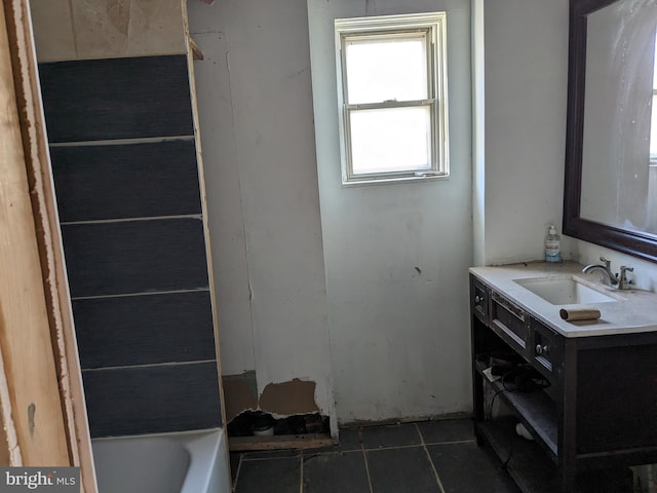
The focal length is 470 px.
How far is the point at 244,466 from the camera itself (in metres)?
2.28

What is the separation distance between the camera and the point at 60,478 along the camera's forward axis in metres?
0.54

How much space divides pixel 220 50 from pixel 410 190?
1.12 metres

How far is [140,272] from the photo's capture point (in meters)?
1.87

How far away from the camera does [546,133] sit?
224cm

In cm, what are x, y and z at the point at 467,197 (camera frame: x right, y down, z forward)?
(72, -25, 244)

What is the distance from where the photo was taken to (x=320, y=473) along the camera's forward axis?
2.20 metres

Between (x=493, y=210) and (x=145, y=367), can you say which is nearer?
(x=145, y=367)

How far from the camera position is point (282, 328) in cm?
233

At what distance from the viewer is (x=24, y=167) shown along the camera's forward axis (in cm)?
50

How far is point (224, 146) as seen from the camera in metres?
2.18

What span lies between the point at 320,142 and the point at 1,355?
2025 mm

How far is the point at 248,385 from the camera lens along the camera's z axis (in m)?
2.36

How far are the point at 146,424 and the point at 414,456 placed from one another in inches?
49.1

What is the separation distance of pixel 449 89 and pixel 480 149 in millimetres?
341

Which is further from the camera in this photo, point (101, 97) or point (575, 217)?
point (575, 217)

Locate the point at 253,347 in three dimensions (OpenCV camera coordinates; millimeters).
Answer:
(-372, 498, 2338)

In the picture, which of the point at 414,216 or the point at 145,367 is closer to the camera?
the point at 145,367

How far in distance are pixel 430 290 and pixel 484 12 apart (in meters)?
1.35

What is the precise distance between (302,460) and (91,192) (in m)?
1.55

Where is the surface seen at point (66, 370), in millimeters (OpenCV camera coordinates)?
(-306, 144, 553)
